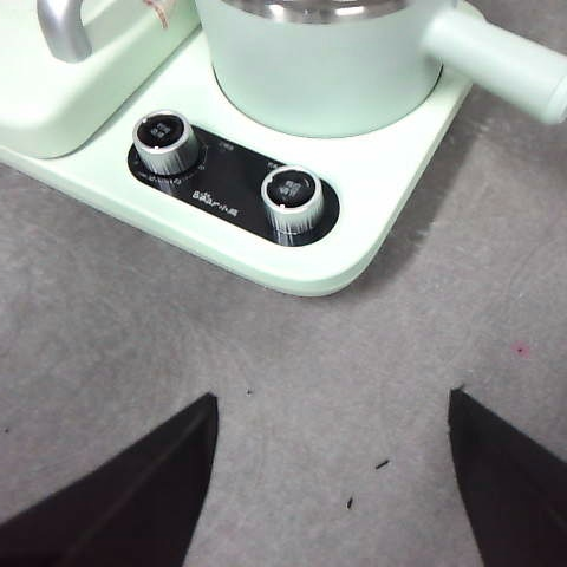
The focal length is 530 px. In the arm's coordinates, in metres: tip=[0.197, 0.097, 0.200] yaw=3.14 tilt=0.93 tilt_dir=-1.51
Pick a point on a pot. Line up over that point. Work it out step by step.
Pot: at (312, 67)
Where the gripper would land: (355, 525)
Error right in the picture ≈ -0.016 m
Error up in the picture ≈ 0.203 m
Picture right, in the arm's axes = (cos(yaw), sin(yaw)) = (cos(3.14), sin(3.14)) = (-1.000, 0.002)
Picture up, in the arm's axes = (-sin(yaw), cos(yaw)) = (-0.002, -1.000)
Move = error right × picture right + error up × picture up = -0.016 × (-1.000, 0.002) + 0.203 × (-0.002, -1.000) = (0.016, -0.203) m
New position = tip + move = (0.197, 0.097) + (0.016, -0.203) = (0.213, -0.106) m
Distance to move = √(0.016² + (-0.203)²) = 0.204 m
Lined up to begin with (within 0.02 m)? 0.204 ≥ 0.02, so no
